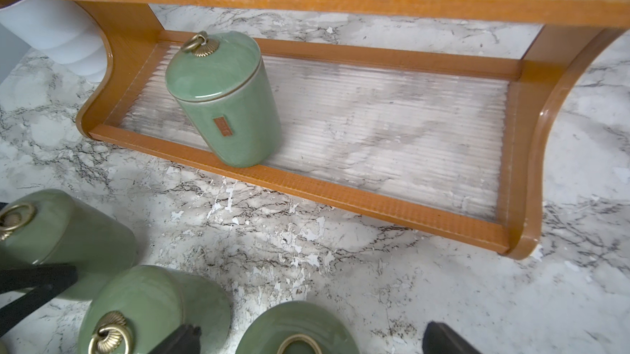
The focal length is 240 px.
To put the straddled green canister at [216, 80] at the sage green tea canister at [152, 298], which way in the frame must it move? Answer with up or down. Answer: Down.
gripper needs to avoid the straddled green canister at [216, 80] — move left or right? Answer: Right.
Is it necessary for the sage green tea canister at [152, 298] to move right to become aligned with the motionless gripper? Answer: Yes.
